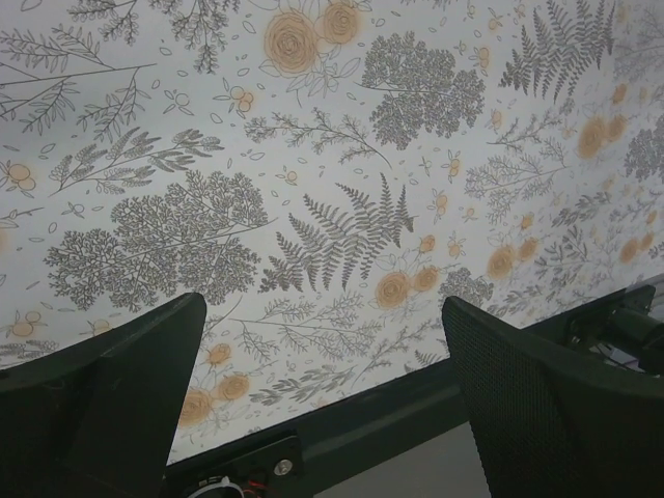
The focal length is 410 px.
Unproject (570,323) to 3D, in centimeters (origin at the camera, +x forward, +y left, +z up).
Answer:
(56.7, -34.7, -9.9)

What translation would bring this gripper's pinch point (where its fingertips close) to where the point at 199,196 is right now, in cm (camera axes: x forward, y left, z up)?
(14.2, 8.8, 5.8)

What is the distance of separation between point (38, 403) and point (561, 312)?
61.9 centimetres

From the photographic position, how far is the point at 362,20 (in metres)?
0.296

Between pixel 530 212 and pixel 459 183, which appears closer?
pixel 459 183

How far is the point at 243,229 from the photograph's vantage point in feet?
1.032

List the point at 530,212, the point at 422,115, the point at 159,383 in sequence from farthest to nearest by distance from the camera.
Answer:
the point at 530,212 → the point at 422,115 → the point at 159,383

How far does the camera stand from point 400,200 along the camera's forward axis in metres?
0.369

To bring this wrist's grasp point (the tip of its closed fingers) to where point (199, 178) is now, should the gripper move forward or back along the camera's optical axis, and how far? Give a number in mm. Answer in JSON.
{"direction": "forward", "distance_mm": 137}

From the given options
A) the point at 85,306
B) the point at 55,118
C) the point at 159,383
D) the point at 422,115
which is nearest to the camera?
the point at 159,383

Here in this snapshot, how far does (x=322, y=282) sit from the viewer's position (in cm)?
36.4

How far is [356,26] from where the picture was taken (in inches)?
11.66

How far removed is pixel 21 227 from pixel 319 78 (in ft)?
0.728

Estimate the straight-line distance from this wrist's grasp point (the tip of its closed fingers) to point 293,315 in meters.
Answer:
0.219

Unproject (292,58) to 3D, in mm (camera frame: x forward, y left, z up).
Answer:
(285, 22, 137)

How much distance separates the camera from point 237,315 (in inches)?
13.34

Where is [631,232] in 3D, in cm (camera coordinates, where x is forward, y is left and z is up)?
(56.0, -42.8, 2.8)

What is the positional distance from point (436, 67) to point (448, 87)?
2.2cm

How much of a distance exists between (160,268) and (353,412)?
266mm

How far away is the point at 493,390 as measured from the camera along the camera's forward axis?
10.3cm

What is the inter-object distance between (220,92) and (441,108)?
0.626ft

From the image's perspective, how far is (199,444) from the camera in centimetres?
37.0

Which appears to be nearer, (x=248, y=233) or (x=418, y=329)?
(x=248, y=233)

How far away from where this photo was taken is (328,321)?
0.382 metres

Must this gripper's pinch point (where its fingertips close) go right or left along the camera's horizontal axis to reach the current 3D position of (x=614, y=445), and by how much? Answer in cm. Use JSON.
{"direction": "right", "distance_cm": 4.5}

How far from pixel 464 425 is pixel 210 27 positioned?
0.545 meters

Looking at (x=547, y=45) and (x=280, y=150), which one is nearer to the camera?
(x=280, y=150)
